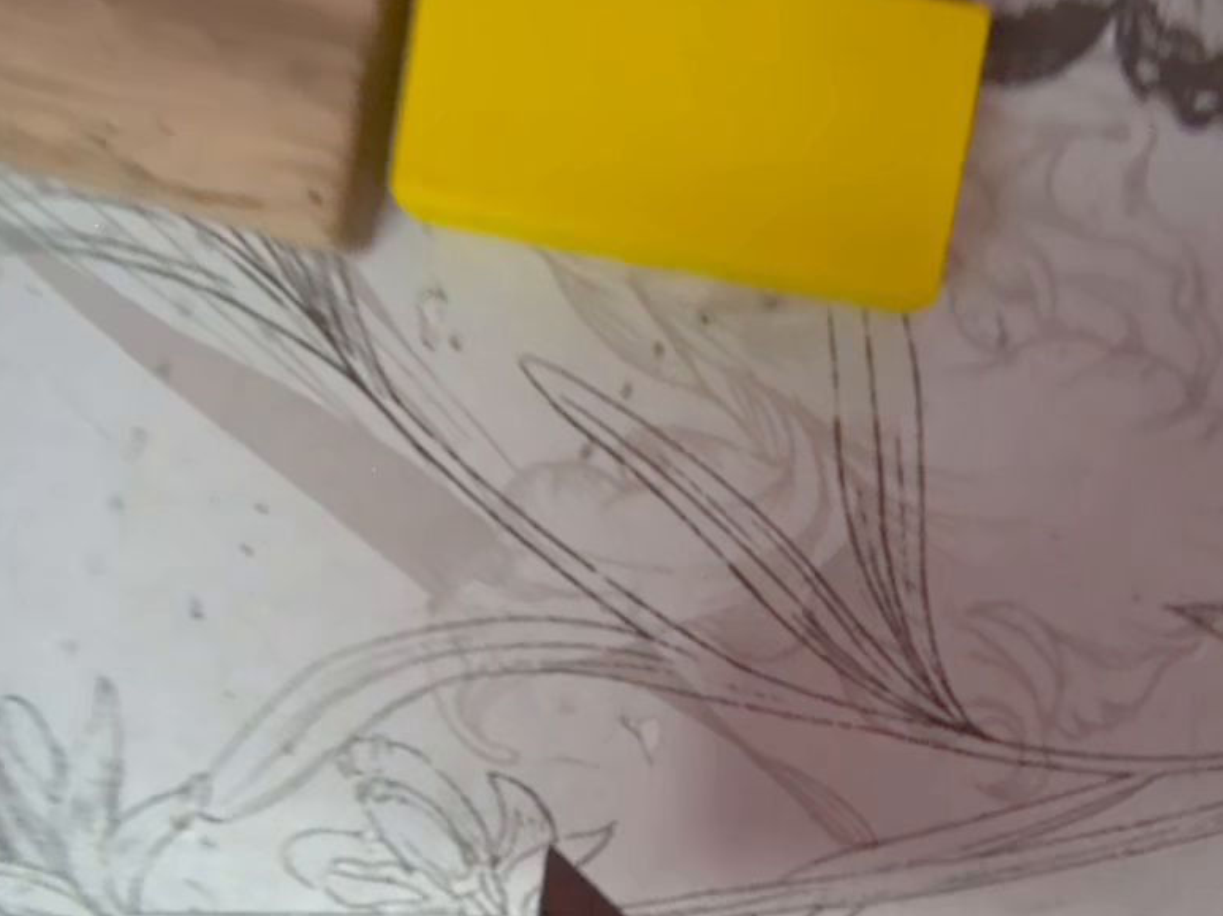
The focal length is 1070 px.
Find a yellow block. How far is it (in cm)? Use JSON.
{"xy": [660, 102], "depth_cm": 11.4}
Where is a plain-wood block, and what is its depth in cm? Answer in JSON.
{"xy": [90, 22], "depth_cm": 11.2}
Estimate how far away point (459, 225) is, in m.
0.120
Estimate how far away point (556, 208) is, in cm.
11.5
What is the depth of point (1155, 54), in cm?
13.0
